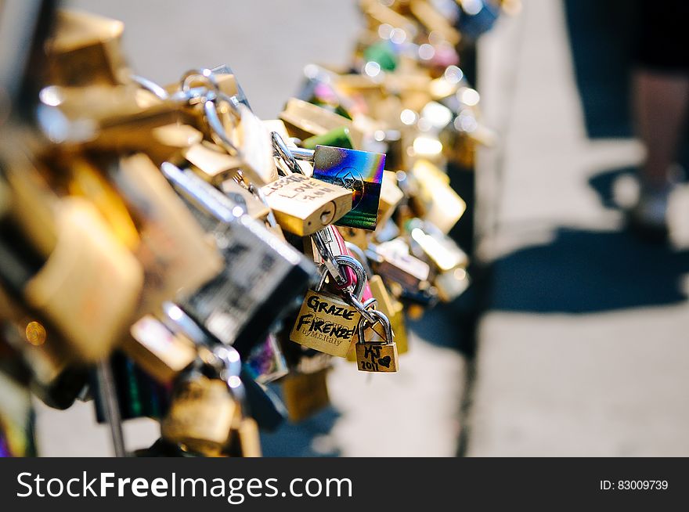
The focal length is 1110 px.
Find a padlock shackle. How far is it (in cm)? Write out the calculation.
Pixel: (356, 272)
Opposite edges: (345, 254), (362, 296)
Apparent size = sqrt((362 - 345)^2 + (296 - 254)^2) = 45 px
Actual size: about 2.1 cm
Distance from the camera = focal length * actual size / apparent size = 1110 * 2.1 / 45 = 51.8 cm
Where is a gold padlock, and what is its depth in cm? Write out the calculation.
Pixel: (303, 197)
Opposite edges: (272, 139), (331, 223)
Apparent size = sqrt((331 - 272)^2 + (223 - 139)^2) = 103 px
Actual size: about 4.6 cm
Distance from the camera = focal length * actual size / apparent size = 1110 * 4.6 / 103 = 49.6 cm
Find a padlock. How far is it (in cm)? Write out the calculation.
Pixel: (244, 270)
Opposite edges: (189, 170), (268, 331)
Apparent size = sqrt((268 - 189)^2 + (331 - 170)^2) = 179 px
Actual size: about 7.3 cm
Distance from the camera = focal length * actual size / apparent size = 1110 * 7.3 / 179 = 45.3 cm
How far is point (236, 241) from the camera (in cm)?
45.2
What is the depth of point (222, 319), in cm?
45.2
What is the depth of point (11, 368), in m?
0.43
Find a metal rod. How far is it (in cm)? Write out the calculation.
Pixel: (111, 405)
Opposite edges: (102, 360), (121, 456)
Apparent size = sqrt((121 - 102)^2 + (456 - 360)^2) = 98 px
Actual size: about 4.2 cm
Distance from the camera = focal length * actual size / apparent size = 1110 * 4.2 / 98 = 47.6 cm
